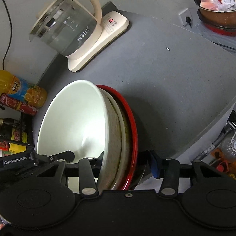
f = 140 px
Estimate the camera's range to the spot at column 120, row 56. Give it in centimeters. Close to 27.6 cm.
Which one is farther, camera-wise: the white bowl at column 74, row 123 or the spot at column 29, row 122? The spot at column 29, row 122 is farther.
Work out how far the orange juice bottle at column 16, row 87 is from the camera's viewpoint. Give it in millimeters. It's roughly 364 mm from the lens.
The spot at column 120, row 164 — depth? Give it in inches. Depth: 4.3 in.
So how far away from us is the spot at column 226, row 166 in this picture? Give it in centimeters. Looks like 46.1 cm.
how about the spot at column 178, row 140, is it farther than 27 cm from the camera no
